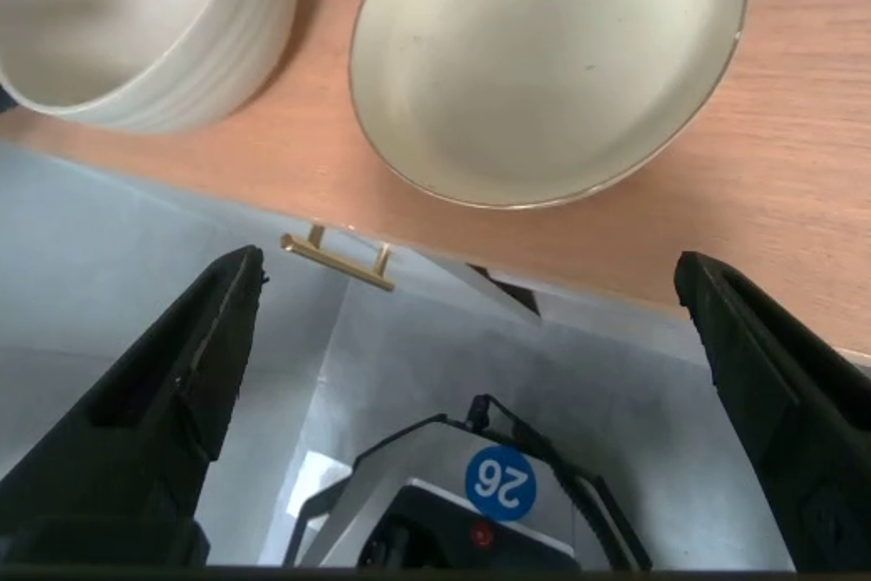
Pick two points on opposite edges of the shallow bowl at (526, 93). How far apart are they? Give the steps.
Actual size ≈ 13.1 cm
Endpoints: (352, 93), (711, 93)
Size in pixels = 711 − 352 = 359 px
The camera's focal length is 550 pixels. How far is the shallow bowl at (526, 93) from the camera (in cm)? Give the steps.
Distance from the camera = focal length × actual size ÷ size in pixels = 550 × 13.1 ÷ 359 = 20.1 cm
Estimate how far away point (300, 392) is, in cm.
105.8
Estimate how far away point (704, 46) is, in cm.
19.3
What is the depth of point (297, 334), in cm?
100.2
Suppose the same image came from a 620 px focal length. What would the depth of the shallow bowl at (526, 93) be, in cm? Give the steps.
Distance from the camera = focal length × actual size ÷ size in pixels = 620 × 13.1 ÷ 359 = 22.6 cm
